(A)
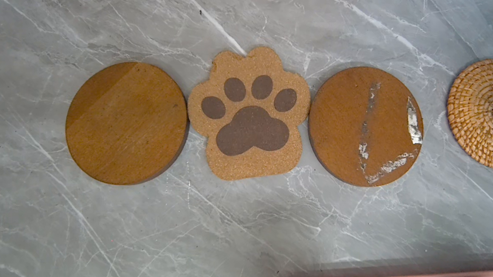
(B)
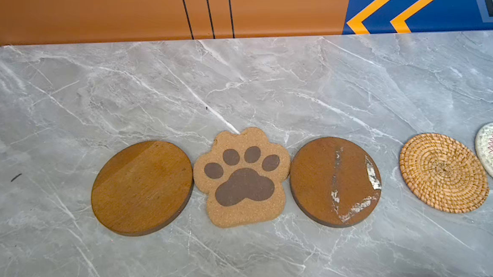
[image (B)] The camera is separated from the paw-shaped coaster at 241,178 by 341 mm.
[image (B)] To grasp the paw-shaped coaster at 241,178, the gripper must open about 111 mm.
